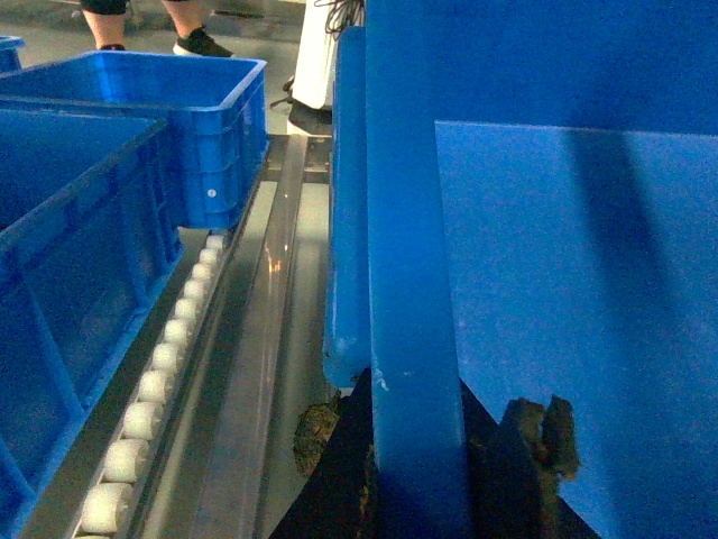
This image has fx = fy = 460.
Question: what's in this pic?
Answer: A close-up wrist-camera view of blue plastic containers around a roller track and metal rail, with a person's feet in the background.

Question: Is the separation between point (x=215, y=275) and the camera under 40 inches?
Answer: Yes

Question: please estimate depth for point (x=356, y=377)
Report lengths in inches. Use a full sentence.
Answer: From the lens, point (x=356, y=377) is about 3.8 inches away.

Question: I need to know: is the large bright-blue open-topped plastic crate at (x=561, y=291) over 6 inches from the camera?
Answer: Yes

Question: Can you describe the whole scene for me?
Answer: Blue plastic crates sit on the left beside a row of off-white rollers and a metal rail. A big blue surface fills much of the right side, with a blue upright edge running down in front of it and some dark, blurry parts at the bottom. Someone's lower legs and dark shoes show at the top left.

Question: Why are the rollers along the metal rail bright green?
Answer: They're off-white, not green.

